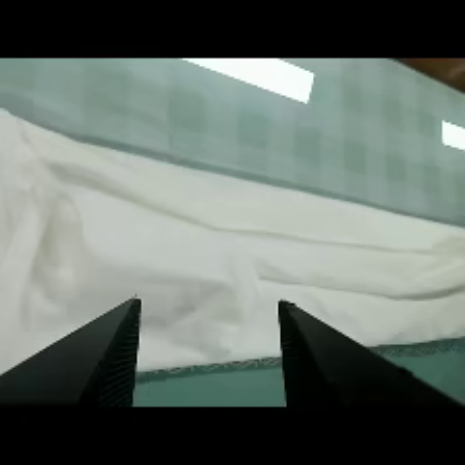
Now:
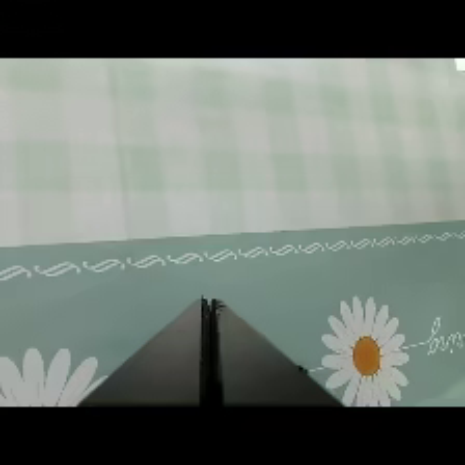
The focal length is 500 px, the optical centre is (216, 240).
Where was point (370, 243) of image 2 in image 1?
hidden
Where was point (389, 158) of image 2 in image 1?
[403, 283]
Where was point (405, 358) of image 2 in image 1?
out of view
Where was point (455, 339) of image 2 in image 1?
out of view
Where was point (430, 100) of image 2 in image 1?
[445, 228]
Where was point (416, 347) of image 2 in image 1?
out of view
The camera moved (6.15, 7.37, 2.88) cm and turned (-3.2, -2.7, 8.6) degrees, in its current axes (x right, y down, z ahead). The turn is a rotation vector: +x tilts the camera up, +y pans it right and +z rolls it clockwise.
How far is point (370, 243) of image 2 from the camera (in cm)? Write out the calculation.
Same point in image 1: hidden, so can't triangulate
Depth ~ 52.1 cm
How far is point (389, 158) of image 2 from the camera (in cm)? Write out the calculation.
Same point in image 1: (403, 283)
Lens distortion: small
Corrected for the turn = (403, 283) rotated by (3.2, 2.7, -8.6) degrees = (432, 225)
Parallax in y = 225 - 158 = 67 px
Pixels from centre = 225 - 240 = -15 px
Depth = (focal length * move down - pixels from centre * move ahead) / parallax = (500 * 7.37 - (-15) * 2.88) / 67 = (3685 - (-43.2)) / 67 = 3728.2 / 67 = 55.6 cm
